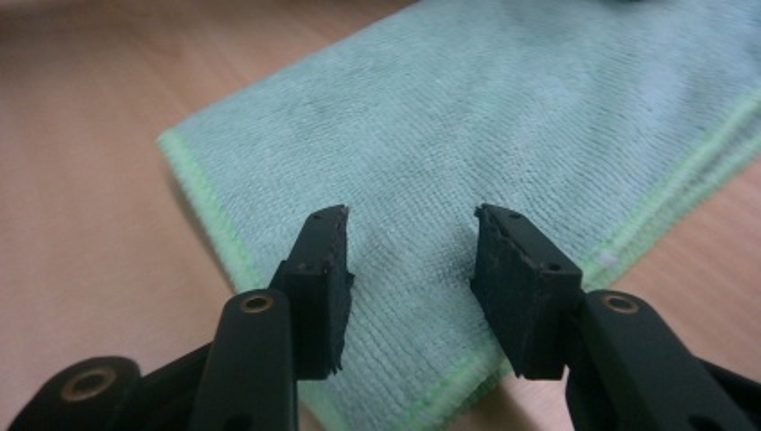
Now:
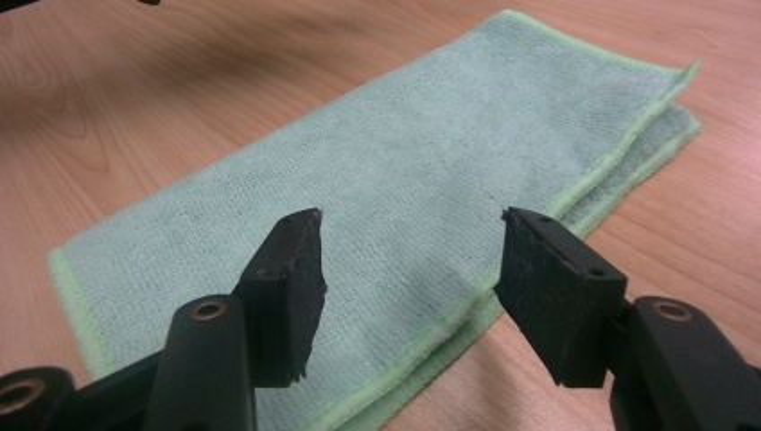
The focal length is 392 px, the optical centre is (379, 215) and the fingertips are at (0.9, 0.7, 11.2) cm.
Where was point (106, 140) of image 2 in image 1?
[175, 22]
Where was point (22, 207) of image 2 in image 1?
[89, 87]
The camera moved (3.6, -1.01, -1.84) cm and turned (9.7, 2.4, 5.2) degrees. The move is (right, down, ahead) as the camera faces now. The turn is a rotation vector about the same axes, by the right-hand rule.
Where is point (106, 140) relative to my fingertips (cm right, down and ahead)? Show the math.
Match in image 1: (175, 22)
Lens distortion: small
Corrected for the turn = (175, 22) rotated by (-9.7, -2.4, -5.2) degrees = (154, 114)
Parallax in x = 154 - 106 = 48 px
Pixels from centre = 154 - 379 = -225 px
Depth = (focal length * move right - pixels from centre * move ahead) / parallax = (392 * 3.6 - (-225) * (-1.84)) / 48 = (1411.2 - 414) / 48 = 997.2 / 48 = 20.8 cm
Right of the camera: about -14.7 cm
Down from the camera: about -4.0 cm
From the fingertips = (right, down, depth) - fingertips = (-14.7, -4.0, 20.8) - (0.9, 0.7, 11.2) = (-15.6, -4.7, 9.6) cm
Between the fingers? no
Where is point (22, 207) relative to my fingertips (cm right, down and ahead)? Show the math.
Match in image 1: (89, 87)
Lens distortion: small
Corrected for the turn = (89, 87) rotated by (-9.7, -2.4, -5.2) degrees = (66, 181)
Parallax in x = 66 - 22 = 44 px
Pixels from centre = 66 - 379 = -313 px
Depth = (focal length * move right - pixels from centre * move ahead) / parallax = (392 * 3.6 - (-313) * (-1.84)) / 44 = (1411.2 - 575.92) / 44 = 835.28 / 44 = 19.0 cm
Right of the camera: about -17.5 cm
Down from the camera: about -0.4 cm
From the fingertips = (right, down, depth) - fingertips = (-17.5, -0.4, 19.0) - (0.9, 0.7, 11.2) = (-18.4, -1.1, 7.8) cm
Between the fingers? no
